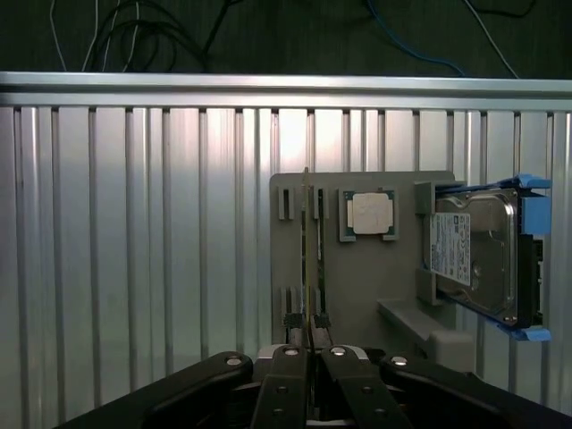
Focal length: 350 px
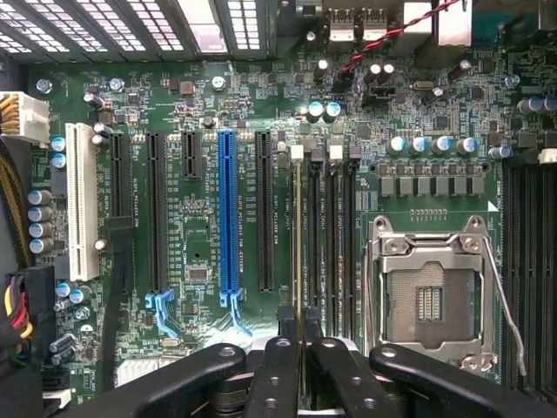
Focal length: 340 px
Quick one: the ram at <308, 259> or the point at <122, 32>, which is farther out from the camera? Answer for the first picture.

The point at <122, 32>

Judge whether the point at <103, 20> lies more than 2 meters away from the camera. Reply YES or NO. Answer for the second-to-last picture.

NO

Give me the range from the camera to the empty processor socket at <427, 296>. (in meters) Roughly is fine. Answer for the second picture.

About 0.20 meters

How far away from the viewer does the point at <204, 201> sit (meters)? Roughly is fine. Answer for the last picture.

About 0.20 meters

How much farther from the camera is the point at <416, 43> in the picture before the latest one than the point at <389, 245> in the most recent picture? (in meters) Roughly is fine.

1.06 meters

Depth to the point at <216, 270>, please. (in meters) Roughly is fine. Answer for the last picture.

About 0.20 meters

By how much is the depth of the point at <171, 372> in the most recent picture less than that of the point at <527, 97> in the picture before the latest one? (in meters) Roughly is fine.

0.32 meters

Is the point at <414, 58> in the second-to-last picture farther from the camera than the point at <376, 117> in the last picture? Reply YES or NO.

YES

